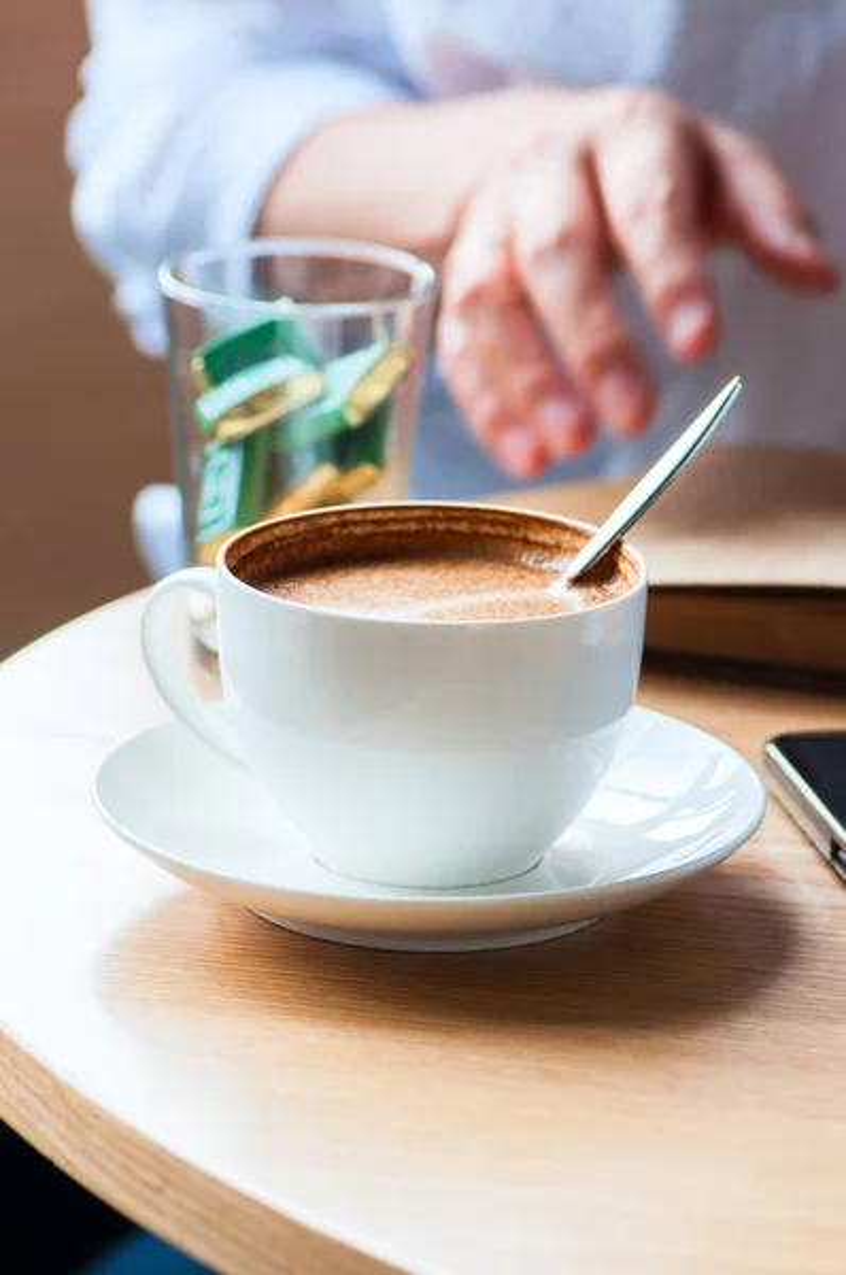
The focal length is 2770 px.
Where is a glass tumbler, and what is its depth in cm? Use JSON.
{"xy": [292, 379], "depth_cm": 81.1}
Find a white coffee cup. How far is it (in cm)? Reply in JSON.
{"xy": [407, 712], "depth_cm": 59.1}
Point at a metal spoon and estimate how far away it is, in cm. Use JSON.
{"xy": [651, 485], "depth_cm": 63.6}
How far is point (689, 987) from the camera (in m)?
0.594
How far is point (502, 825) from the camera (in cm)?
60.8
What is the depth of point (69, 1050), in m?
0.562
